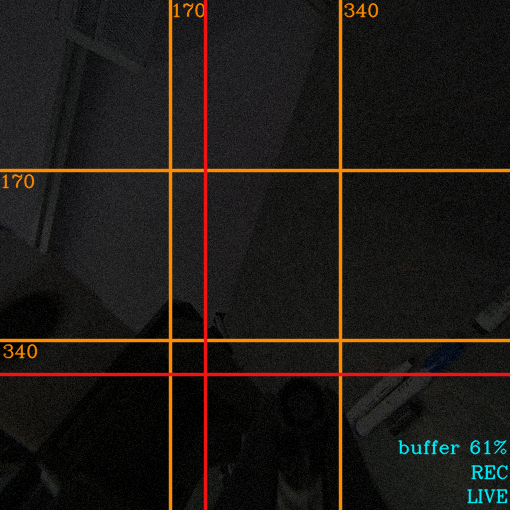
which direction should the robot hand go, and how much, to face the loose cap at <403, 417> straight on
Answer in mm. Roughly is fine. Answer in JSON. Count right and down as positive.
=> {"right_mm": 100, "down_mm": 164}
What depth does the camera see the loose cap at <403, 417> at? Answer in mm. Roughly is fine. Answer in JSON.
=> {"value_mm": 264}
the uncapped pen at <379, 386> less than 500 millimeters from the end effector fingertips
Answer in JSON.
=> {"value": true}
